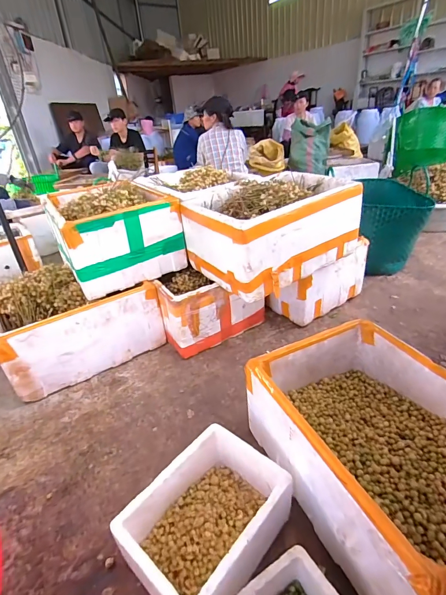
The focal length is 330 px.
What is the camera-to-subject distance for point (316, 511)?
765 millimetres

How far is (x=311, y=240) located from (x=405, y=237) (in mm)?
799

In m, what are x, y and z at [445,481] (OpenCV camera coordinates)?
(0.485, 0.400, 0.723)

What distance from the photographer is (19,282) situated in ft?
4.024

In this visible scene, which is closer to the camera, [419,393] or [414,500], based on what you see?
[414,500]

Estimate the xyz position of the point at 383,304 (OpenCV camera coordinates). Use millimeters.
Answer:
(763, 34, 1580)

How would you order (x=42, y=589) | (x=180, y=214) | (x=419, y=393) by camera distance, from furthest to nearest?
(x=180, y=214) → (x=419, y=393) → (x=42, y=589)

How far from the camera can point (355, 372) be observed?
1.109 metres

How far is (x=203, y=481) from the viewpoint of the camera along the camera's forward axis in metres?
0.892

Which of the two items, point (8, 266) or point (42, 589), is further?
point (8, 266)

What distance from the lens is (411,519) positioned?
2.100ft

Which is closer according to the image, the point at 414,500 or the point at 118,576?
the point at 414,500

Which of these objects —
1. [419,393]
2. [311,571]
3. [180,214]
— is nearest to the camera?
[311,571]

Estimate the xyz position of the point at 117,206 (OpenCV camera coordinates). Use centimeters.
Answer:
(-41.4, -35.7, 130.5)

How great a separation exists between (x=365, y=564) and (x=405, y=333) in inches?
39.21

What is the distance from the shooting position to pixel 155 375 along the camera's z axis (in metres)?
1.285

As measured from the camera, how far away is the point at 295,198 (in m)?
1.193

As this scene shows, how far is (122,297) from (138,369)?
297 mm

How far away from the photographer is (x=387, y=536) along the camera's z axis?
0.547 metres

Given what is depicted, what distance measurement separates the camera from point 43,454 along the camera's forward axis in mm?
1014

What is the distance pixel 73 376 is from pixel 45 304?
28.7 centimetres

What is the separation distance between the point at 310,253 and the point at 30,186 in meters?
2.211

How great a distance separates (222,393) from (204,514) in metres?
0.457
